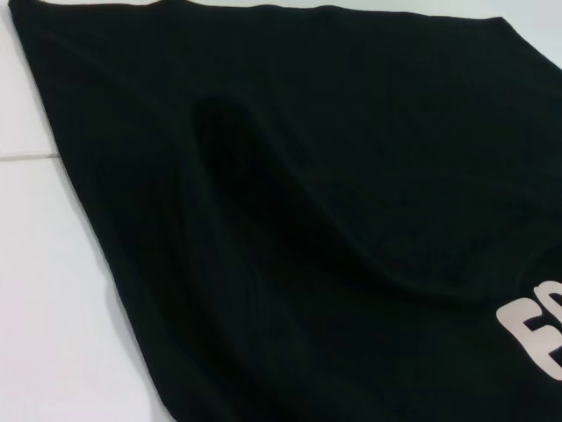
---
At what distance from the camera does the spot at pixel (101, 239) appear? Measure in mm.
Approximately 260 millimetres.
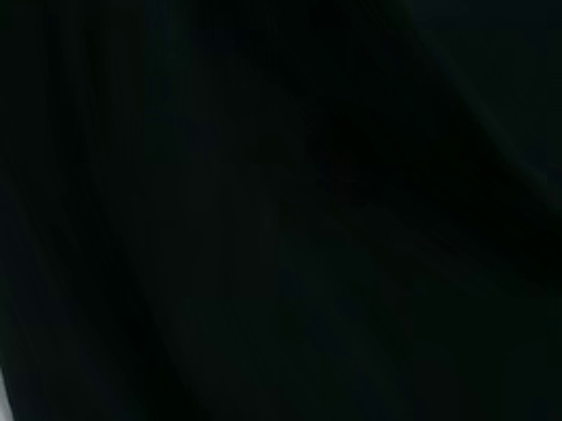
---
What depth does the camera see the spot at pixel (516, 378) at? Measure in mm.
Approximately 260 millimetres.
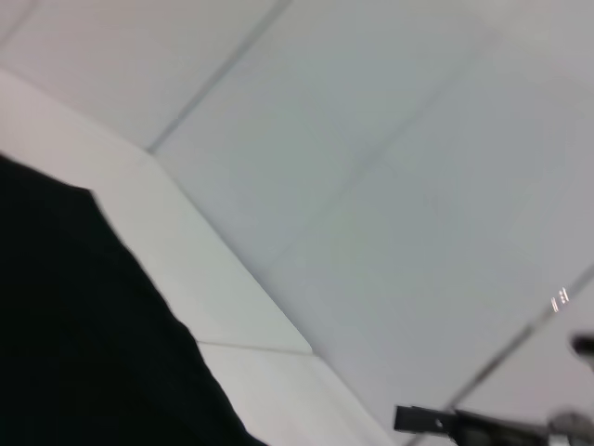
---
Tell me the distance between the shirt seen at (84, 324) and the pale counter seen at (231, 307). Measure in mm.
Approximately 329 millimetres.
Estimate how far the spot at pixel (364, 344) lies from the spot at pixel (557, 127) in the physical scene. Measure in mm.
Approximately 441 millimetres.
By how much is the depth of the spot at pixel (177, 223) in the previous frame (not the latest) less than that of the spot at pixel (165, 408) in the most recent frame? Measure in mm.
212 millimetres.
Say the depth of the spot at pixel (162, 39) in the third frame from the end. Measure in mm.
Approximately 395 millimetres.
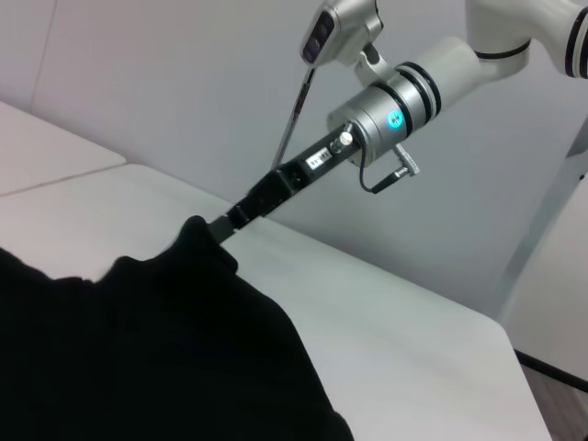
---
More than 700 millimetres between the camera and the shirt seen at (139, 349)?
No.
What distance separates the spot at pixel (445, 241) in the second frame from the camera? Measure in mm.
Approximately 285 millimetres.
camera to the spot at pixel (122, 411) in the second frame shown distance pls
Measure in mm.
Approximately 225 millimetres.
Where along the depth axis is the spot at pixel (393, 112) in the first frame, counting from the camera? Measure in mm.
Approximately 418 millimetres.
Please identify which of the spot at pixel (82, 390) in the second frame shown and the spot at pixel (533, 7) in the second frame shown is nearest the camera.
The spot at pixel (82, 390) in the second frame shown.
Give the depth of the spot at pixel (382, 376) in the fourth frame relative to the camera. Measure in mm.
Approximately 510 millimetres.
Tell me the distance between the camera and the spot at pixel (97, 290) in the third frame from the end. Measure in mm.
Approximately 241 millimetres.
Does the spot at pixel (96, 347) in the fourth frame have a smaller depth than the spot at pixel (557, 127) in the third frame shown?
Yes.
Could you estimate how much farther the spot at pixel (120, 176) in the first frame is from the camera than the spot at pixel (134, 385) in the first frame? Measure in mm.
Approximately 73 millimetres.
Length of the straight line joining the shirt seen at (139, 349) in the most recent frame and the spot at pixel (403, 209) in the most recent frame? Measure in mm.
Approximately 493 millimetres.
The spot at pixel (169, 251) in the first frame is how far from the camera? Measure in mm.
Approximately 263 millimetres.
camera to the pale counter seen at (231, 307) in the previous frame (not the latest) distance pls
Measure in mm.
Approximately 799 millimetres.
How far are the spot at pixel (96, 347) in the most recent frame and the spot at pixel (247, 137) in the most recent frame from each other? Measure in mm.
Approximately 473 millimetres.
